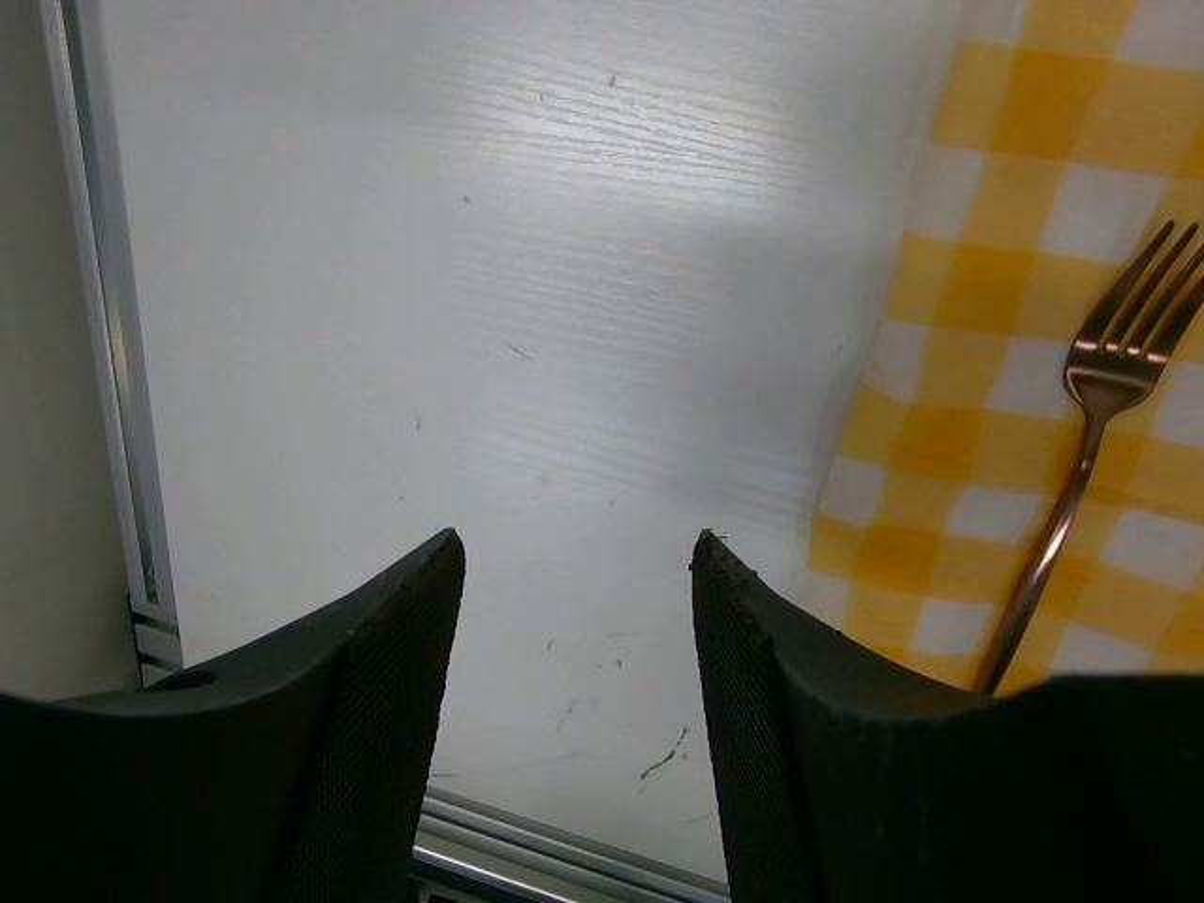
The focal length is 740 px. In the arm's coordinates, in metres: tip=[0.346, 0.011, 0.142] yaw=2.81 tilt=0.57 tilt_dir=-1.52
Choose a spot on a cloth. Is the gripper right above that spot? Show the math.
Cloth: pixel (1063, 151)
Spot straight below the gripper: (672, 381)
Error right in the image ≈ 0.110 m
Error up in the image ≈ 0.078 m
Image right, in the arm's axes = (cos(yaw), sin(yaw)) = (cos(2.81), sin(2.81)) = (-0.946, 0.326)
Image up, in the arm's axes = (-sin(yaw), cos(yaw)) = (-0.326, -0.946)
Move = error right × image right + error up × image up = 0.110 × (-0.946, 0.326) + 0.078 × (-0.326, -0.946) = (-0.129, -0.038) m
New position = tip + move = (0.346, 0.011) + (-0.129, -0.038) = (0.217, -0.027) m
Length of the move = √((-0.129)² + (-0.038)²) = 0.134 m
Lined up (within 0.02 m)? 0.134 ≥ 0.02, so no
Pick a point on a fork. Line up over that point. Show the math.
Fork: pixel (1122, 348)
Spot straight below the gripper: (672, 381)
Error right in the image ≈ 0.140 m
Error up in the image ≈ 0.022 m
Image right, in the arm's axes = (cos(yaw), sin(yaw)) = (cos(2.81), sin(2.81)) = (-0.946, 0.326)
Image up, in the arm's axes = (-sin(yaw), cos(yaw)) = (-0.326, -0.946)
Move = error right × image right + error up × image up = 0.140 × (-0.946, 0.326) + 0.022 × (-0.326, -0.946) = (-0.140, 0.025) m
New position = tip + move = (0.346, 0.011) + (-0.140, 0.025) = (0.206, 0.036) m
Length of the move = √((-0.140)² + 0.025²) = 0.142 m
Lined up before moving (within 0.02 m)? 0.142 ≥ 0.02, so no
